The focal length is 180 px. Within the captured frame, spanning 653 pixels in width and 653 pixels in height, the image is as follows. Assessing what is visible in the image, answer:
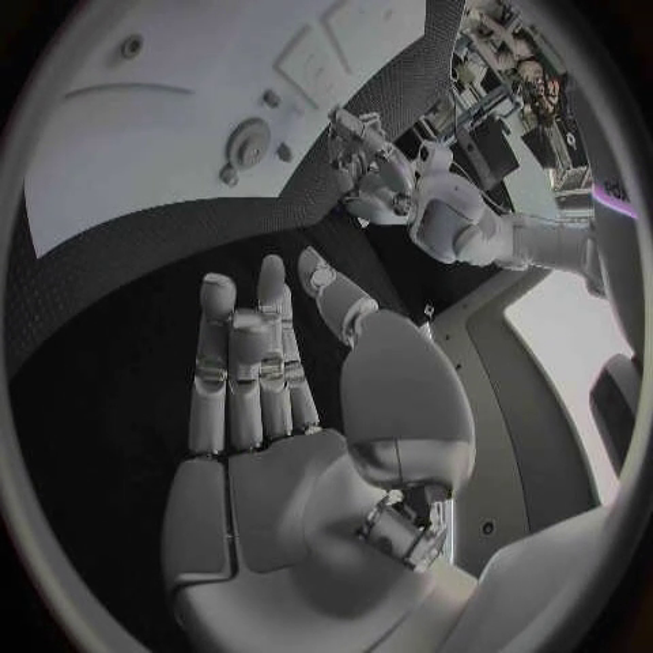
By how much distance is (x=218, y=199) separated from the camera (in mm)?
222

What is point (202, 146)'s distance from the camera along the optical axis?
13.2 centimetres

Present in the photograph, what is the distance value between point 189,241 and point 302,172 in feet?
0.83

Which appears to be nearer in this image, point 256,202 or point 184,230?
point 184,230

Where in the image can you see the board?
[124, 138]

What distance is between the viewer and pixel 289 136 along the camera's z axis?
218 millimetres

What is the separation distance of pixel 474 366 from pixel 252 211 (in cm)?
192.4

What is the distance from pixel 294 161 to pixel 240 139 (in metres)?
0.16

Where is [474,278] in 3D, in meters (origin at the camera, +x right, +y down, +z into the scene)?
(2.101, -0.534, 1.972)

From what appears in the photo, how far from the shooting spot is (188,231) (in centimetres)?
21.9

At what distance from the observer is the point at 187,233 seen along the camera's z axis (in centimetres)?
21.8

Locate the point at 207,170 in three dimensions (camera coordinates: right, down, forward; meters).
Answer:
(-0.137, -0.150, 0.163)

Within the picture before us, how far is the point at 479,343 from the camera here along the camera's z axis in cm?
144.5

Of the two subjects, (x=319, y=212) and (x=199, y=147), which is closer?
(x=199, y=147)

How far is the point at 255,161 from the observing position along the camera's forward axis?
188 mm

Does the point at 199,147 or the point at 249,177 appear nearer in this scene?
the point at 199,147

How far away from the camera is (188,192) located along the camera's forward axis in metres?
0.16

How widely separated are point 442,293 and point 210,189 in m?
2.79
